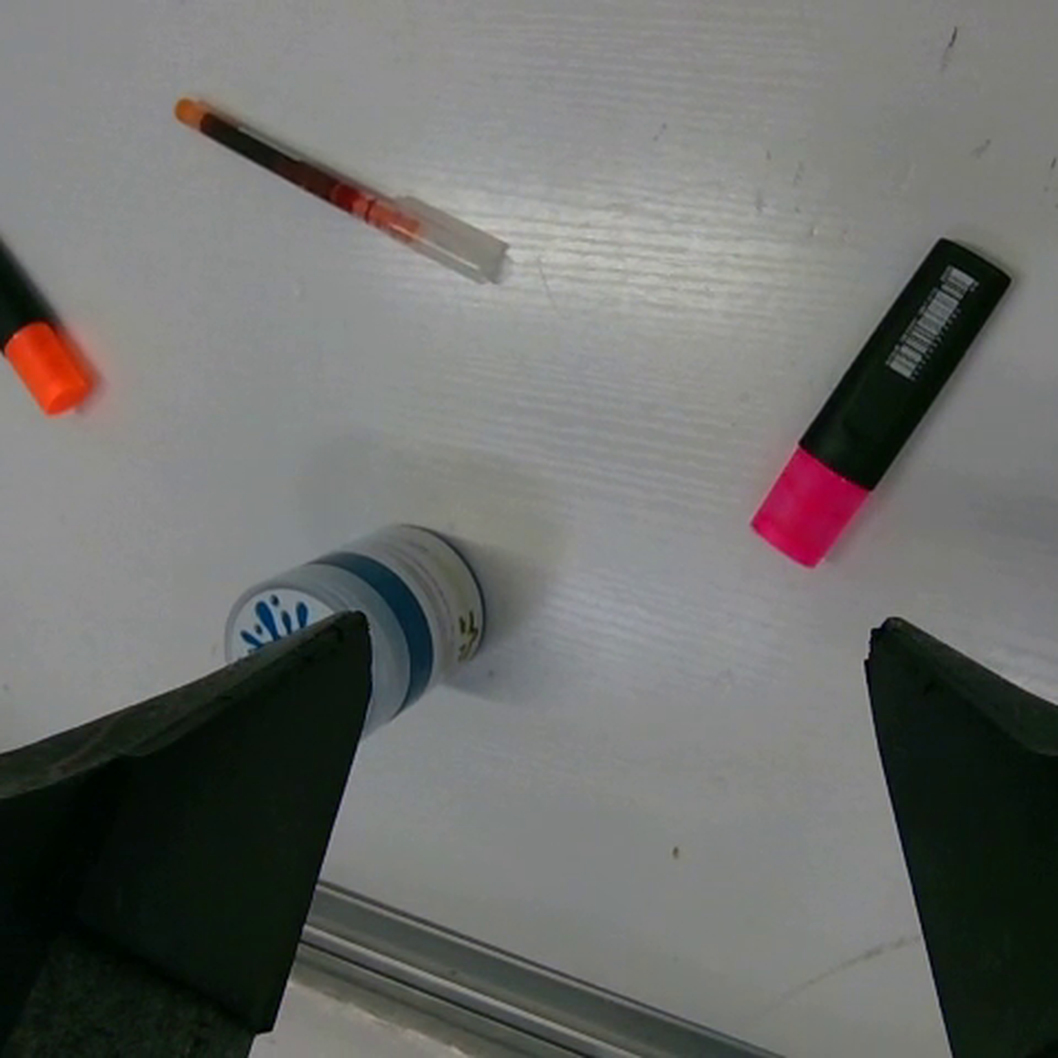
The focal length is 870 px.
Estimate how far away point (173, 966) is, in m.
0.089
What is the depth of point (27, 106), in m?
0.353
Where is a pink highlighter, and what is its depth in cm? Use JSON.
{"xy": [926, 331], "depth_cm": 24.8}
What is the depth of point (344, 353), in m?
0.332
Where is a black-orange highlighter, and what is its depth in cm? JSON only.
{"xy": [20, 325], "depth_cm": 36.9}
